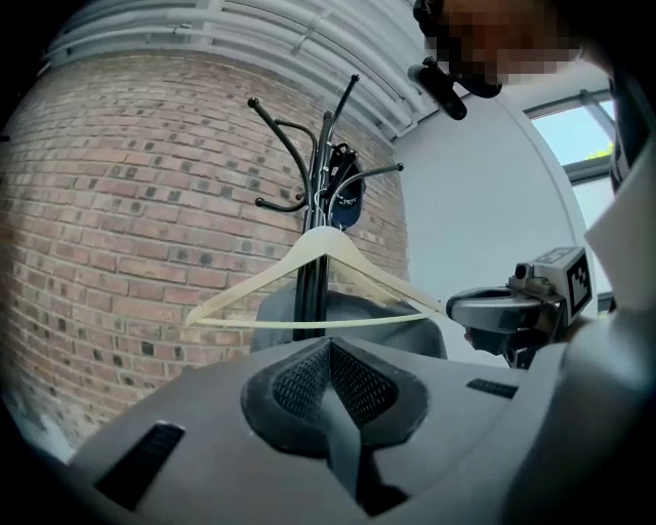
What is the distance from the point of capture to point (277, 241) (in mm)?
537

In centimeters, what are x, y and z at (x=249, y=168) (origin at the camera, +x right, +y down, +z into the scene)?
(-30.1, -35.7, 50.0)

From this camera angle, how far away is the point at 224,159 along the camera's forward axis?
44.7 centimetres

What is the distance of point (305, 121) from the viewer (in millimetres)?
693

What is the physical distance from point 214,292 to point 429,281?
1173 millimetres

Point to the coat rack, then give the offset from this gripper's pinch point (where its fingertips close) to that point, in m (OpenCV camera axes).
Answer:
(325, 153), offset (-0.015, -0.312, 0.213)

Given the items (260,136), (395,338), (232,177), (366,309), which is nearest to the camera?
(395,338)

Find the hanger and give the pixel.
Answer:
(325, 241)

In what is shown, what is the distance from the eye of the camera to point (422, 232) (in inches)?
40.64

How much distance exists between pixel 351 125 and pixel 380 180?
0.498m

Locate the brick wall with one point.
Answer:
[124,225]

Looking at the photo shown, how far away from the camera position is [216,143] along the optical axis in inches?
16.83

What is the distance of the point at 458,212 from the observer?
836mm

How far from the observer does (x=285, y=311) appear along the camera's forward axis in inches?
14.57

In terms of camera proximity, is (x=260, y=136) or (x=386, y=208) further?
(x=386, y=208)

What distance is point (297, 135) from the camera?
648 mm

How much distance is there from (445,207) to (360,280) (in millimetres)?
1071

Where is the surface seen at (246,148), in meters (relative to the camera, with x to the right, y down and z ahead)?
(-0.330, -0.459, 0.496)

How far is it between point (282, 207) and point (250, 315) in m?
0.354

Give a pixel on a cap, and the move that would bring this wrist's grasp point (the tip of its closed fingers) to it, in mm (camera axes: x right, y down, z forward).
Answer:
(345, 203), offset (50, -247, 382)

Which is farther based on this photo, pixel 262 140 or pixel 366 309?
pixel 262 140
